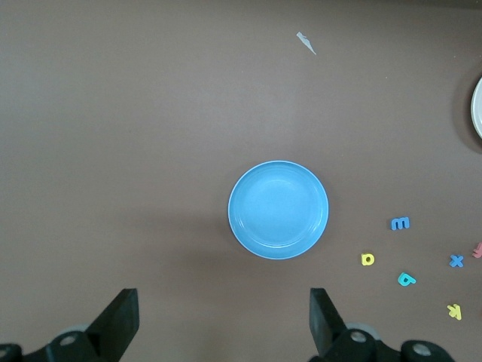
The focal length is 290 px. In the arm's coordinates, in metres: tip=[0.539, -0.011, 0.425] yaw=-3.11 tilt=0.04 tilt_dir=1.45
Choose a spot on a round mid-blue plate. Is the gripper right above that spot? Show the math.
Round mid-blue plate: pixel (279, 200)
Where the gripper would land: (239, 189)
Offset right in the picture ≈ 0.078 m
Offset up in the picture ≈ -0.025 m
Picture right, in the arm's axes = (cos(yaw), sin(yaw)) = (cos(-3.11), sin(-3.11)) = (-1.000, -0.032)
Picture up, in the arm's axes = (-sin(yaw), cos(yaw)) = (0.032, -1.000)
Move = offset right * picture right + offset up * picture up = 0.078 * (-1.000, -0.032) + (-0.025) * (0.032, -1.000) = (-0.079, 0.023) m
Target = tip + move = (0.539, -0.011) + (-0.079, 0.023) = (0.460, 0.012) m
Length of the move = sqrt((-0.079)^2 + 0.023^2) = 0.082 m
Lined up (within 0.02 m)? 0.082 >= 0.02, so no
